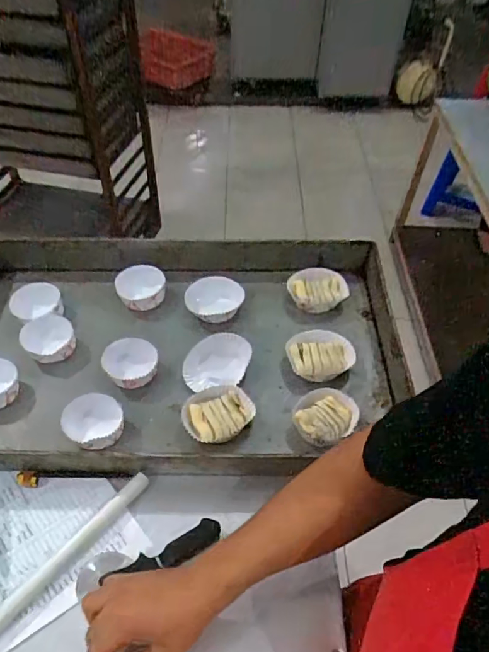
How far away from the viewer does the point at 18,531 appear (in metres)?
0.512

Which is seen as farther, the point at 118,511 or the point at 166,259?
the point at 166,259

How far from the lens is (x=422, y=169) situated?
1.989m

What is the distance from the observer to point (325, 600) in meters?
0.476

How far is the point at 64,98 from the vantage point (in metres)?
1.453

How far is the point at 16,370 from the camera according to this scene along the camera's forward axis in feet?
2.197

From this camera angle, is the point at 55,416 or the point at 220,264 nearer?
the point at 55,416

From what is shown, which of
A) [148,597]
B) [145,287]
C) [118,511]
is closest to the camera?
[148,597]

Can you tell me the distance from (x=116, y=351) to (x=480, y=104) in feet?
5.602

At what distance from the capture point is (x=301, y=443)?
0.601 m

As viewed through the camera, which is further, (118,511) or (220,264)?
(220,264)

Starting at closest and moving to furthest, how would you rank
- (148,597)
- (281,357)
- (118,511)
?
1. (148,597)
2. (118,511)
3. (281,357)

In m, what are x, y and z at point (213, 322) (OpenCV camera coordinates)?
(-0.050, 0.000, 0.744)

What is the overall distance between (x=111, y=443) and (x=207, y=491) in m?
0.138

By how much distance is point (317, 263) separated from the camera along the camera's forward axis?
816mm

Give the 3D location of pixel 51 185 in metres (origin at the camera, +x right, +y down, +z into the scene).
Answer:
(-0.764, -0.532, 1.968)

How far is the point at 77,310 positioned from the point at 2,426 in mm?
219

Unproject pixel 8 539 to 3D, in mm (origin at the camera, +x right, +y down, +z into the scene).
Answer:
(-275, 249, 505)

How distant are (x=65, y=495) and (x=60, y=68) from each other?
1.193 meters

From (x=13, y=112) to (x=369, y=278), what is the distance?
1.283m

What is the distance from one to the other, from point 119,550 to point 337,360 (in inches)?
15.12

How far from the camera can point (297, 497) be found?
1.395 ft

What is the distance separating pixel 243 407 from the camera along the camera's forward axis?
625 millimetres
